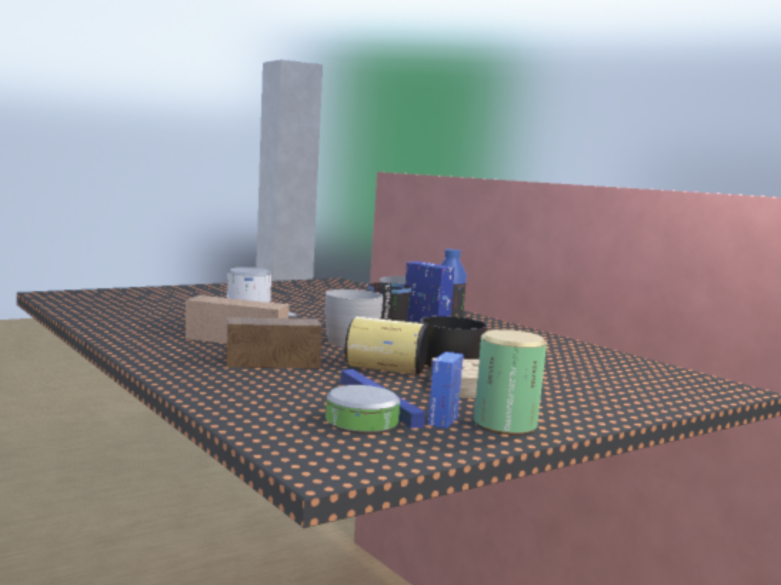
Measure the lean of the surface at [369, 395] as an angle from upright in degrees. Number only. 90
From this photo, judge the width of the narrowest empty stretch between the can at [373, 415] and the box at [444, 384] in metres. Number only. 0.036
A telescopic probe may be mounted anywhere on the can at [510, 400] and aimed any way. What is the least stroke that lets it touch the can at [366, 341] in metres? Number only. 0.171
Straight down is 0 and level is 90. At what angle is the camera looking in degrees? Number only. 81
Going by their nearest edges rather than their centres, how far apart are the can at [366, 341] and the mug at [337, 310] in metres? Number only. 0.069
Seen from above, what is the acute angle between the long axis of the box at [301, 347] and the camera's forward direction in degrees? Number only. 77
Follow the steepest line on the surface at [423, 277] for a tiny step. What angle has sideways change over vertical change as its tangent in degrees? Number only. 0
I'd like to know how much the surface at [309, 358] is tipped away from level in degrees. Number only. 90
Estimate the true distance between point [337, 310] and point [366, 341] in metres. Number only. 0.159
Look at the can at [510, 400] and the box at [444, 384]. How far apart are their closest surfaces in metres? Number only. 0.020
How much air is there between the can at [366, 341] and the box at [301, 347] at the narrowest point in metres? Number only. 0.035
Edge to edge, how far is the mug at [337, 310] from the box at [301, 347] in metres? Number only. 0.095
